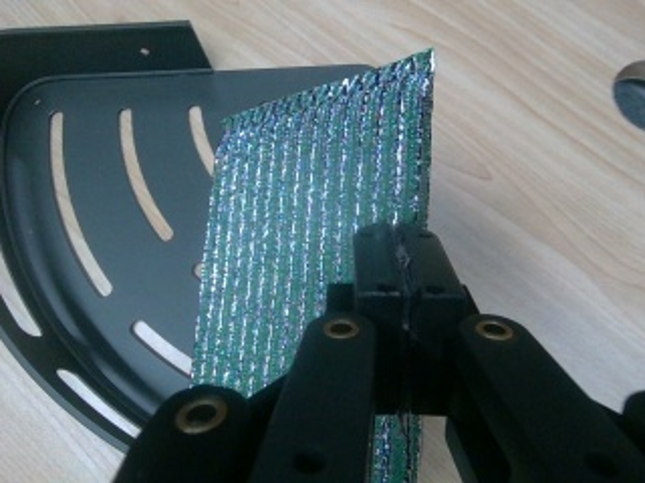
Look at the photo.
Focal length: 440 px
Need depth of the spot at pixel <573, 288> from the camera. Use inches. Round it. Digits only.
8
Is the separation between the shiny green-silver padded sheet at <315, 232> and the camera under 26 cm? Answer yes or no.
yes
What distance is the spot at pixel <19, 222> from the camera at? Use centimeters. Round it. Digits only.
24
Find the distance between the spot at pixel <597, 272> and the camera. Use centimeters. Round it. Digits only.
21
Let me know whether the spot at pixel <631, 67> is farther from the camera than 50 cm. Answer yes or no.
no
